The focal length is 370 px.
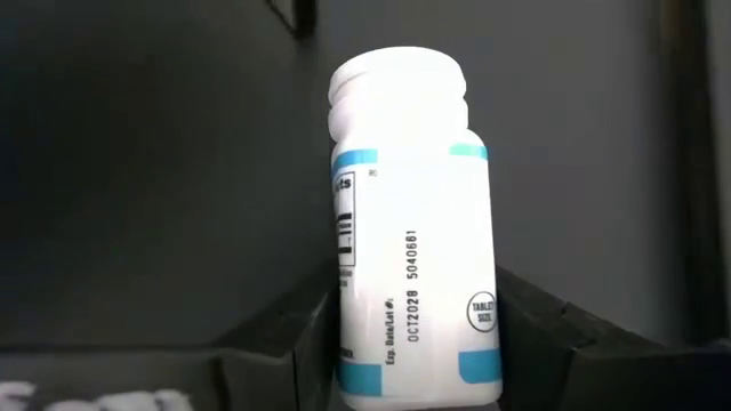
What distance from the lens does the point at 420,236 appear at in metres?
0.077

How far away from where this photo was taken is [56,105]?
5.85 inches

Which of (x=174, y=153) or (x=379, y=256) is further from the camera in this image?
(x=174, y=153)

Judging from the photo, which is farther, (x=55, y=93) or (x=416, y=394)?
(x=55, y=93)

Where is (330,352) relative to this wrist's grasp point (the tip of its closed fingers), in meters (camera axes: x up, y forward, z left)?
(-0.015, -0.025, 0.019)

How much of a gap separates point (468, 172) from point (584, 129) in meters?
0.130

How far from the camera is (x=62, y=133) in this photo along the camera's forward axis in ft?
0.483

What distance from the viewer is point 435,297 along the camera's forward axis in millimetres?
75

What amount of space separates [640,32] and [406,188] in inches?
7.62

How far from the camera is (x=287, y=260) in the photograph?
0.497ft

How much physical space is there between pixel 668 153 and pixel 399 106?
16.6 centimetres

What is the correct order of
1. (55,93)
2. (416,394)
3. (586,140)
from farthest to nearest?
1. (586,140)
2. (55,93)
3. (416,394)

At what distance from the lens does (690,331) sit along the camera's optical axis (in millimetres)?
162

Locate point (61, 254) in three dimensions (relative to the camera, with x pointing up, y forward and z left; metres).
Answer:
(-0.018, 0.141, 0.118)

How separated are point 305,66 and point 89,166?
0.098 metres

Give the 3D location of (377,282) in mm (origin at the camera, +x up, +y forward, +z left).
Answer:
(-16, 76, -2)

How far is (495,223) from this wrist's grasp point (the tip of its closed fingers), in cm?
7.4

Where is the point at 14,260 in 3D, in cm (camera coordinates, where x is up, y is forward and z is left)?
(-2.1, 13.9, 13.4)

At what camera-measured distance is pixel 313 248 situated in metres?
0.153

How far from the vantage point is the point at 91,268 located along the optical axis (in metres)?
0.142

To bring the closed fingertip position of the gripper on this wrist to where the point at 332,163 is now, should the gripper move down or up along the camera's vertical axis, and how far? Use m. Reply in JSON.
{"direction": "up", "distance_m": 0.029}

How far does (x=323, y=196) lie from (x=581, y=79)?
0.461ft

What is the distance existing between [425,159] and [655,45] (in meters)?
0.185

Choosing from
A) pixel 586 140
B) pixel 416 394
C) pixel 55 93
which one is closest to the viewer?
pixel 416 394

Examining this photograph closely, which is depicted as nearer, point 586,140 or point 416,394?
point 416,394

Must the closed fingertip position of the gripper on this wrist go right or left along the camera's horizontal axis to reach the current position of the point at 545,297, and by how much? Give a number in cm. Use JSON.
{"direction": "right", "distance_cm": 2.7}

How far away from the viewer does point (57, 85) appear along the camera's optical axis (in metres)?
0.150
